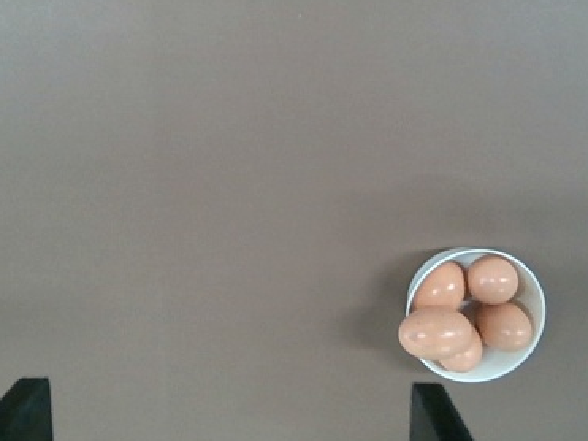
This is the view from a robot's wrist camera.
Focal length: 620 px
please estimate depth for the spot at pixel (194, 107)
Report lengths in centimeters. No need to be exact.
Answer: 52 centimeters.
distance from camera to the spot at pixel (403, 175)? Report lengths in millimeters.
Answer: 542 millimeters.
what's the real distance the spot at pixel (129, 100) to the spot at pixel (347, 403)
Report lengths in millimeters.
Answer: 343 millimeters.
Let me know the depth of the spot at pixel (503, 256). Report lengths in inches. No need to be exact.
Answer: 20 inches.
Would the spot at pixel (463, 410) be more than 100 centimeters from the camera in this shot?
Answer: No.
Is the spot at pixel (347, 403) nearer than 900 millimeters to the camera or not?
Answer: Yes.
